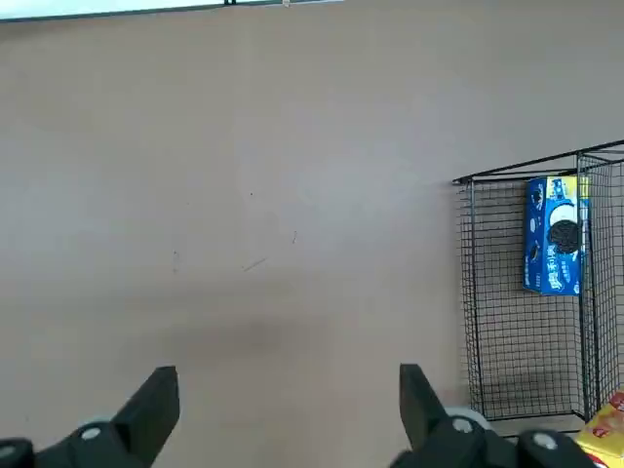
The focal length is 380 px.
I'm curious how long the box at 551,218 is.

173 mm.

